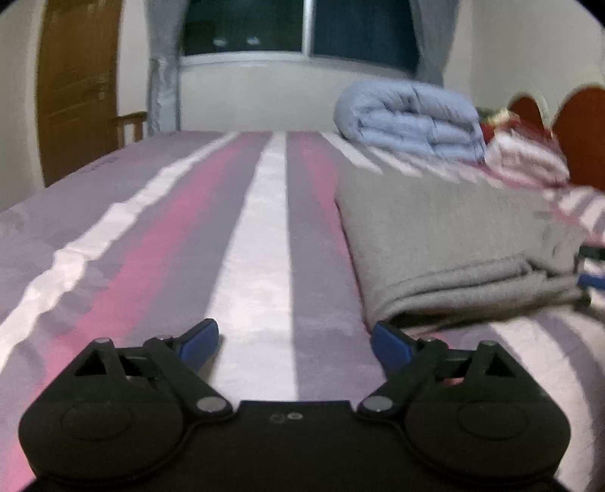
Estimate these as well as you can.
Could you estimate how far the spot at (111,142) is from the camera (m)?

Maybe 1.447m.

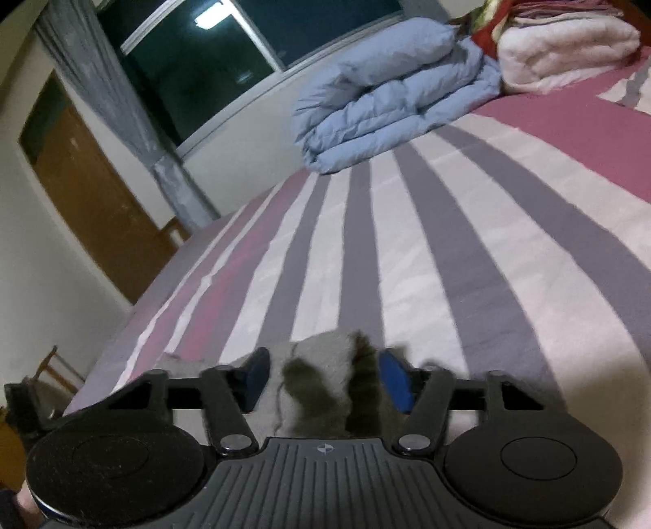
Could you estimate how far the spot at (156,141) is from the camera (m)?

Maybe 1.426m.

